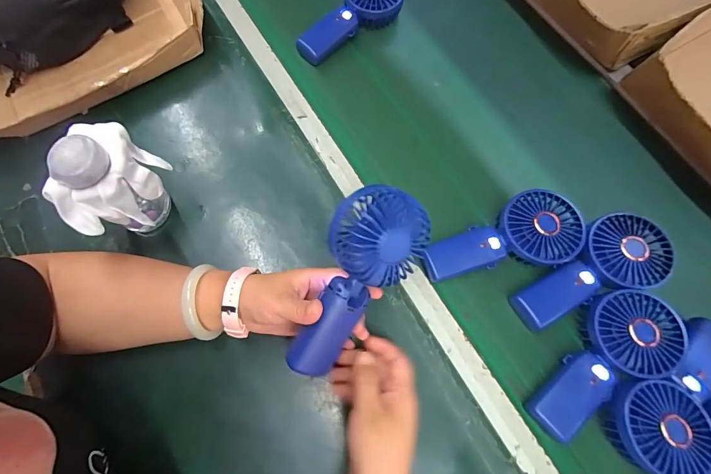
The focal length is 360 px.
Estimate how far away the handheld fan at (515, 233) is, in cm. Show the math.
Endpoints: (424, 252), (585, 229)
Physical span ≈ 19.4 cm
Span in pixels = √((585 − 424)² + (252 − 229)²) = 163 px
Distance from the camera = focal length × physical span / span in pixels = 360 × 19.4 / 163 = 42.8 cm
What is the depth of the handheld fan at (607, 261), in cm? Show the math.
Endpoints: (509, 300), (670, 241)
Physical span ≈ 19.9 cm
Span in pixels = √((670 − 509)² + (300 − 241)²) = 171 px
Distance from the camera = focal length × physical span / span in pixels = 360 × 19.9 / 171 = 41.9 cm
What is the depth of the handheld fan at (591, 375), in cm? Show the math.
Endpoints: (657, 298), (561, 443)
Physical span ≈ 18.5 cm
Span in pixels = √((657 − 561)² + (443 − 298)²) = 174 px
Distance from the camera = focal length × physical span / span in pixels = 360 × 18.5 / 174 = 38.3 cm
